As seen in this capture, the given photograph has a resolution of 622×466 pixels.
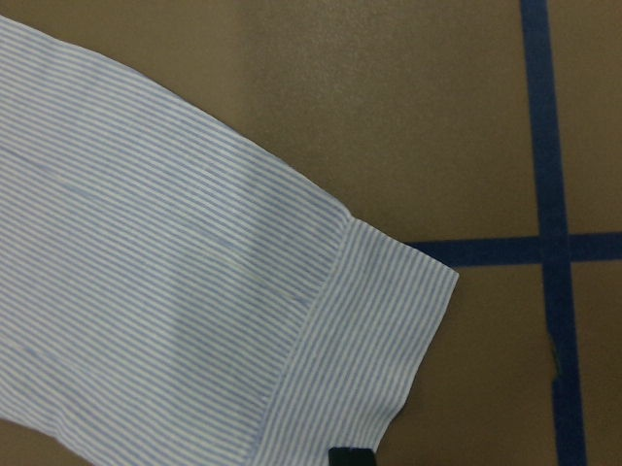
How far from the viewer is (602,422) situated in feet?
0.512

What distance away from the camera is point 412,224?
167 mm

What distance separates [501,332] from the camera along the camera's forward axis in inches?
6.36

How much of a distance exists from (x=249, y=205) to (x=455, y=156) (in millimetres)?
80

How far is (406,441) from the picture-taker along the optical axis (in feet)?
0.527

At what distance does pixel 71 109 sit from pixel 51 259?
6.2 cm

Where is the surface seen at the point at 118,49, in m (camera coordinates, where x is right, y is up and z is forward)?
(-0.079, 0.074, 0.184)

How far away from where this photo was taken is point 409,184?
169mm

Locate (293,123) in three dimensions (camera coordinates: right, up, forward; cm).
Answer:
(-0.7, 4.2, 17.4)

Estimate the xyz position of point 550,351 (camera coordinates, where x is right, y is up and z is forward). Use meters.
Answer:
(0.085, -0.043, 0.159)

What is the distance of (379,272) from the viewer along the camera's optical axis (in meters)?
0.164

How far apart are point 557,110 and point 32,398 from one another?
0.225 metres

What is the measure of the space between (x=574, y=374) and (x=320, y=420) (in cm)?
9.1

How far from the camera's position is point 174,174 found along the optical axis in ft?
0.581

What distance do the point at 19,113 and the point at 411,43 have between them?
0.161 meters

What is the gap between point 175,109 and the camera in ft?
0.589

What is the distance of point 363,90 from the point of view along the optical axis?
17.3cm

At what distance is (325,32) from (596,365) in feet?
0.520
